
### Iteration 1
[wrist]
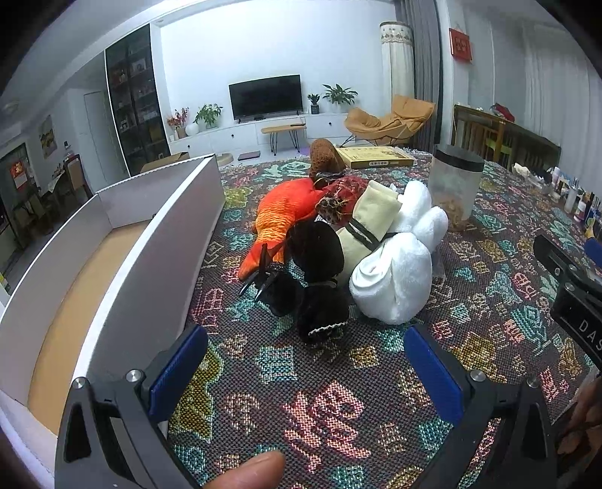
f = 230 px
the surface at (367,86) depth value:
214.5 cm
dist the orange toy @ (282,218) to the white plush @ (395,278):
15.9 cm

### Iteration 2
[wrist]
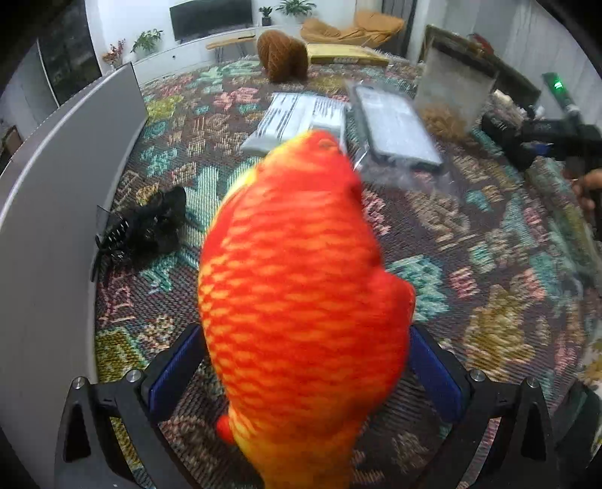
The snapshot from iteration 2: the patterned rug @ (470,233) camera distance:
14.6 cm
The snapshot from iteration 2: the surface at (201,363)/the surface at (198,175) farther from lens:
the surface at (198,175)

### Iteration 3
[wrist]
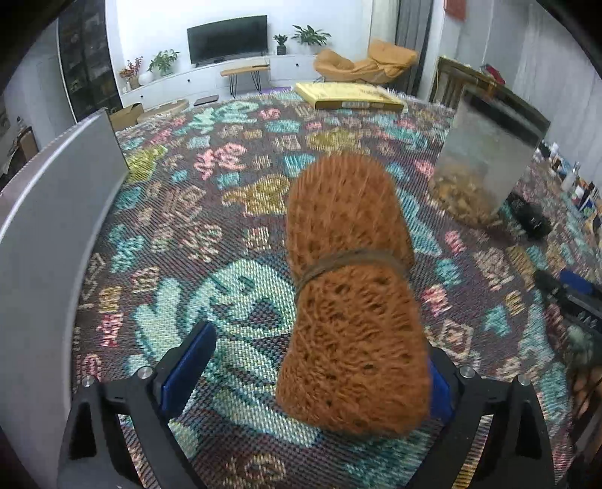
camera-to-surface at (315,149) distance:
24.5 cm
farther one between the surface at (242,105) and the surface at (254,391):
the surface at (242,105)
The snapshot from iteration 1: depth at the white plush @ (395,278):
18.0 cm
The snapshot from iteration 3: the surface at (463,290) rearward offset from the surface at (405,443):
5.6 cm
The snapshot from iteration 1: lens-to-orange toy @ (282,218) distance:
28.3 cm
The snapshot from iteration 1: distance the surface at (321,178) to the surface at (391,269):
24.9 cm
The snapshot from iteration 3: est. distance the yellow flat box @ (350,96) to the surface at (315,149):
20.1 cm
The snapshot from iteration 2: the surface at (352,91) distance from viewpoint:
22.3 cm
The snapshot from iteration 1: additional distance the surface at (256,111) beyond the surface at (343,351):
211.7 cm
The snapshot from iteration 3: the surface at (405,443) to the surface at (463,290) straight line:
11.8 cm
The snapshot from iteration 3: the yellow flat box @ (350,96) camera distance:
33.4 cm
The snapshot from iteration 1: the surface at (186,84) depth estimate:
194.6 cm
